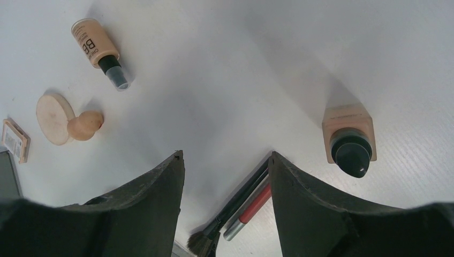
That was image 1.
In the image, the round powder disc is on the left.
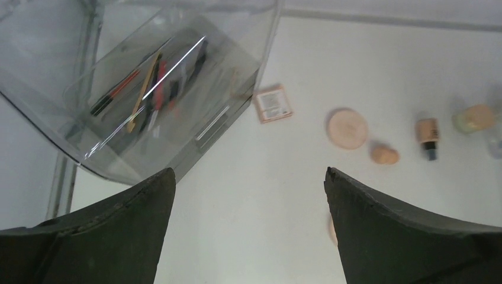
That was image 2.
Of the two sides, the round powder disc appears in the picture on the right.
